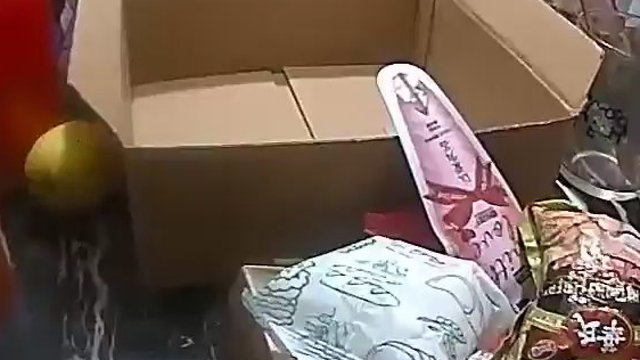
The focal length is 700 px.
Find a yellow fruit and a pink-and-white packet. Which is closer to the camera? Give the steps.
Yellow fruit: at (71, 166), depth: about 37.9 cm
Pink-and-white packet: at (469, 203), depth: about 30.8 cm
Compare the depths: 30.8 < 37.9
Answer: pink-and-white packet
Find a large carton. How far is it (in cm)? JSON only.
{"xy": [261, 7], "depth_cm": 50.6}
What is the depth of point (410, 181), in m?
0.338
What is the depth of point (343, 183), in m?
0.331
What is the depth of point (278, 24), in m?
0.519
